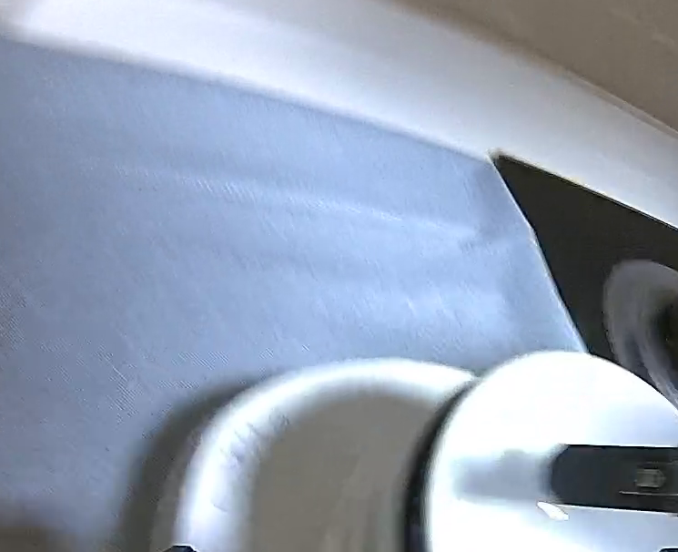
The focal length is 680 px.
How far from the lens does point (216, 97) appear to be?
39.2 cm

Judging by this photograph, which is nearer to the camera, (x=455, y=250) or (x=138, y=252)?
(x=138, y=252)

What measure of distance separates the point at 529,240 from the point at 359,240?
13.0 centimetres

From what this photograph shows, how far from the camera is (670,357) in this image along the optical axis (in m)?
0.408

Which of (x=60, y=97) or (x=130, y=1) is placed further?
(x=130, y=1)

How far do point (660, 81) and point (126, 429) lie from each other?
56.0 centimetres

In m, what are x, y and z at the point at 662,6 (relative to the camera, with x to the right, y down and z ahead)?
(0.269, -0.249, 0.514)

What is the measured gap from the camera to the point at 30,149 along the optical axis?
315mm

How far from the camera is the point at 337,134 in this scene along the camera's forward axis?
414mm

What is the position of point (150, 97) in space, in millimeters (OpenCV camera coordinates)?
(-109, -104, 370)

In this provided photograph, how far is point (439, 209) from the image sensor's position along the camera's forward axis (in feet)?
1.325

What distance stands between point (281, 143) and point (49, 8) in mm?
203

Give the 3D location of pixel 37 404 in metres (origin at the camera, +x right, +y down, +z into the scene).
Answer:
(-0.115, 0.044, 0.235)

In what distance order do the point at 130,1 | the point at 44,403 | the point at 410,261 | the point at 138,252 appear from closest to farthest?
1. the point at 44,403
2. the point at 138,252
3. the point at 410,261
4. the point at 130,1

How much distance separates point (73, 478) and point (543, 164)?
0.434 metres

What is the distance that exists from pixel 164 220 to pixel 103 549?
0.526 ft

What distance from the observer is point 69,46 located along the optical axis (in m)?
0.375

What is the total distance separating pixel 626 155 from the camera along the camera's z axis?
1.981 ft

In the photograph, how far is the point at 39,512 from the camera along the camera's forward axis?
20.8 cm

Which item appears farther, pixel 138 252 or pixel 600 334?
pixel 600 334

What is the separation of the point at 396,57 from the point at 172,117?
23.2 centimetres

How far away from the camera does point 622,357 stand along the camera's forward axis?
1.294 feet

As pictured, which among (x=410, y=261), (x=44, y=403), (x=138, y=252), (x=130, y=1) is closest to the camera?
(x=44, y=403)
